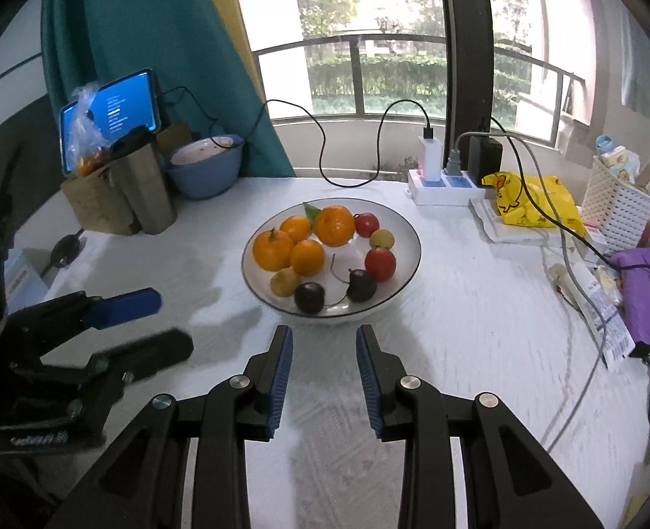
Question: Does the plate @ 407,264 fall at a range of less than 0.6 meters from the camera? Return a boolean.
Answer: true

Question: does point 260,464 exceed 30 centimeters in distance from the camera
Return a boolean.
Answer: false

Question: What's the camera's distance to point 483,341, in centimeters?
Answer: approximately 18.8 centimeters

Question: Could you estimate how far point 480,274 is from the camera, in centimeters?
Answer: approximately 24.1 centimeters

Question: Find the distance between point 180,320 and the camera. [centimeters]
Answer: approximately 24.3 centimeters

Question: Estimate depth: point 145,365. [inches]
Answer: approximately 3.5 inches

